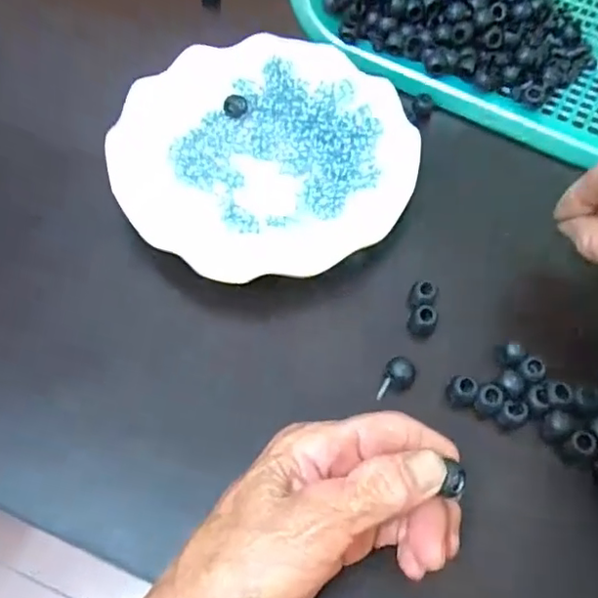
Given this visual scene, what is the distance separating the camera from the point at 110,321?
2.417ft

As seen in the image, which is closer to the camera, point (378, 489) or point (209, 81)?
point (378, 489)

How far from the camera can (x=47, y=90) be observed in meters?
0.55

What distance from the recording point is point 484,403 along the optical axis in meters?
0.30

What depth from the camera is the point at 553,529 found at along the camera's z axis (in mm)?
293

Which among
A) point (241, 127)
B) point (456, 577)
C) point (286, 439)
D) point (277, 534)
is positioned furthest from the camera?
point (241, 127)

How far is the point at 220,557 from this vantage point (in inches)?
8.54

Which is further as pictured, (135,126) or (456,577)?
(135,126)

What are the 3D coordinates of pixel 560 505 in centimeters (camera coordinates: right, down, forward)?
(13.2, 10.4, 29.5)

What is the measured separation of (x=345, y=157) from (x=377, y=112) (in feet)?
0.13

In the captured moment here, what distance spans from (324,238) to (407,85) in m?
0.14

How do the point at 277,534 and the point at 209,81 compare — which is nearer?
the point at 277,534

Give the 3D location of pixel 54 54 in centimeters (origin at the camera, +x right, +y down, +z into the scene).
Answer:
(-22.4, -22.4, 53.6)

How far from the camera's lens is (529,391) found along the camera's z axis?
306mm

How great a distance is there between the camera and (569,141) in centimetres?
38.7

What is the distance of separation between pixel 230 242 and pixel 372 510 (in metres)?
0.18

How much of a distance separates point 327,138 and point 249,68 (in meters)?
0.08

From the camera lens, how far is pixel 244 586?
20.9cm

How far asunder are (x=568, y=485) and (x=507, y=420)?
0.143ft

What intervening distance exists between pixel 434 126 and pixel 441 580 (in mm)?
293

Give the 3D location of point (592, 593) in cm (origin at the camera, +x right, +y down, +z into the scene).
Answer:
(13.9, 14.0, 27.7)

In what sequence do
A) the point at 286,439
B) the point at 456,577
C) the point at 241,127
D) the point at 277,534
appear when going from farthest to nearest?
1. the point at 241,127
2. the point at 456,577
3. the point at 286,439
4. the point at 277,534

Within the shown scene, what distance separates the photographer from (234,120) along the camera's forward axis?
1.273 ft
